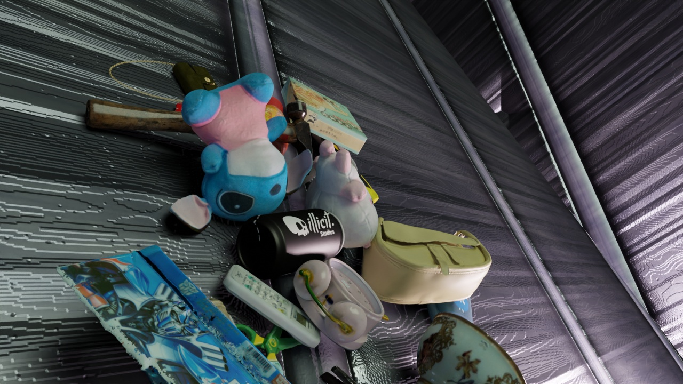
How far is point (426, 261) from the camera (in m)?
0.778
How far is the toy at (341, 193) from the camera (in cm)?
74.6
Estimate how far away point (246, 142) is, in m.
0.587
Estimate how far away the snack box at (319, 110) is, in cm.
95.2
